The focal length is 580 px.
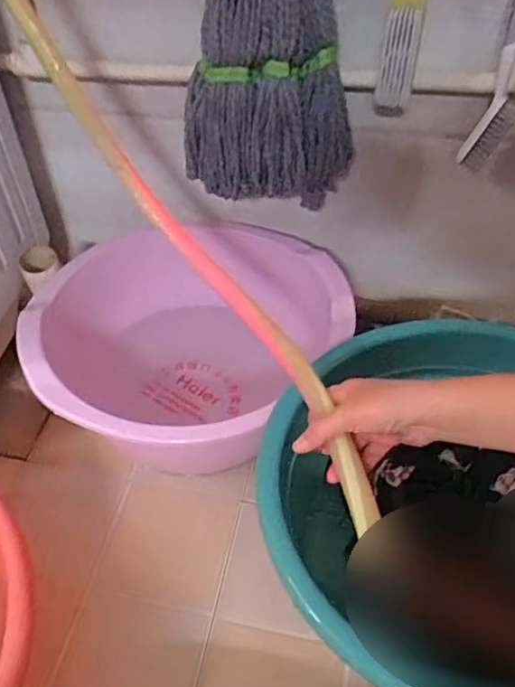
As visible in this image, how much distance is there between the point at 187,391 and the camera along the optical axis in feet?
2.709

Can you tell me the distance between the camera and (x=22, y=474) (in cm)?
75.7

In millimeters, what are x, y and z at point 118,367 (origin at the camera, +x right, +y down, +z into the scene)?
(-194, 40, 797)

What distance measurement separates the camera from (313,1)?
24.21 inches

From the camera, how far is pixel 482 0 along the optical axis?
0.654 m

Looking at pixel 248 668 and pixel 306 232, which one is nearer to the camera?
pixel 248 668

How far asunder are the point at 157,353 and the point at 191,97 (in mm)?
335

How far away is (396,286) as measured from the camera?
96.3 cm

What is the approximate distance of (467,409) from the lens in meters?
0.417

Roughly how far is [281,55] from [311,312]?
0.999 feet

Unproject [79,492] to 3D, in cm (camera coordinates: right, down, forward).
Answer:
(-23.7, 20.2, 73.7)

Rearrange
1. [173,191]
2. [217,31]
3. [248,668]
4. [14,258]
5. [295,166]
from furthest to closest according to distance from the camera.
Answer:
[173,191] > [14,258] > [295,166] > [217,31] > [248,668]

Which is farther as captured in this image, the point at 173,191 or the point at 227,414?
the point at 173,191

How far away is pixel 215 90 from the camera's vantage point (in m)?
0.669

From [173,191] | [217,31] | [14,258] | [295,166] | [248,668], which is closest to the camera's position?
[248,668]

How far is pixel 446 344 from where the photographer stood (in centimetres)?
66.8

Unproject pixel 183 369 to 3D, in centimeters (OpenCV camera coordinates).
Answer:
(-11.0, 4.5, 85.0)

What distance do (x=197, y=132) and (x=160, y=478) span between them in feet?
1.391

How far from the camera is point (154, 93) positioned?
2.590 feet

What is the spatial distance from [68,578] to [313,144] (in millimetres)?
589

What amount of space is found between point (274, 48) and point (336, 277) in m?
0.258

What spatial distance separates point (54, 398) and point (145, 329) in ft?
0.830

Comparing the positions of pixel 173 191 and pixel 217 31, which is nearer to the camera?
pixel 217 31
